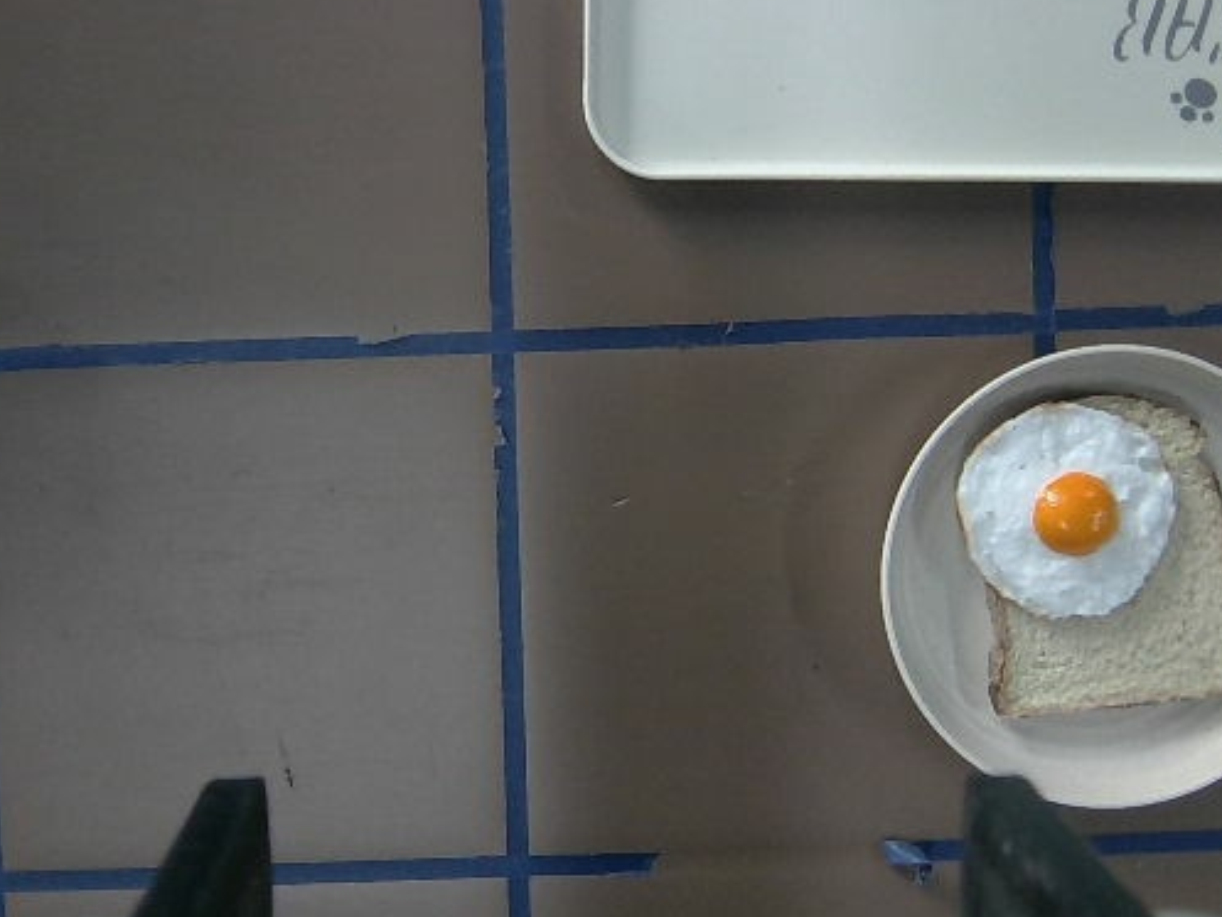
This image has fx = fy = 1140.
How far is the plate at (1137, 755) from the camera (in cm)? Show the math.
True size ≈ 19.9 cm
Edge pixels: (1089, 350), (1089, 805)
Size in pixels = 805 - 350 = 455 px
Depth = focal length * true size / size in pixels = 1140 * 19.9 / 455 = 49.9 cm
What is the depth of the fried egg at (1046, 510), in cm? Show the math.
True size ≈ 9.0 cm
Edge pixels: (960, 510), (1174, 510)
Size in pixels = 1174 - 960 = 214 px
Depth = focal length * true size / size in pixels = 1140 * 9.0 / 214 = 47.9 cm
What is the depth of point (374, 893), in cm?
52.0
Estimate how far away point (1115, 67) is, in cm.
49.9
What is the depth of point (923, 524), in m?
0.506
